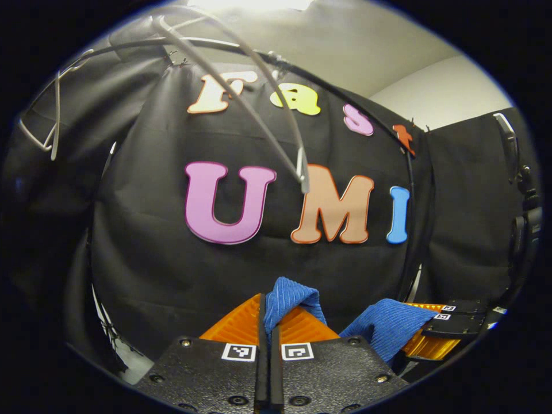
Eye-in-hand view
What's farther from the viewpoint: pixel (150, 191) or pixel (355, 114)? Pixel (355, 114) is further.
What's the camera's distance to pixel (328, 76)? I'd say 61.2 inches.
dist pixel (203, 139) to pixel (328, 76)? About 77.7 inches.
